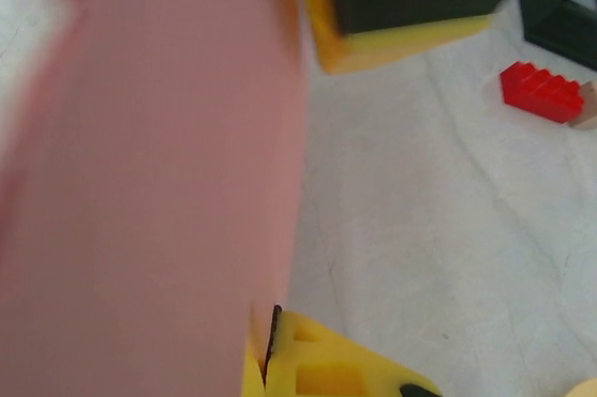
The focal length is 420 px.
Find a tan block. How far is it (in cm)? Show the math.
Location: (594, 92)
Edges: (588, 82), (588, 128)
Size in pixels = 128 - 82 = 46 px
Actual size: about 4.0 cm
Distance from the camera = focal length * actual size / size in pixels = 420 * 4.0 / 46 = 36.5 cm
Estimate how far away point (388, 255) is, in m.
0.26
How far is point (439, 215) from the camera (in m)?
0.28
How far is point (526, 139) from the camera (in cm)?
33.9
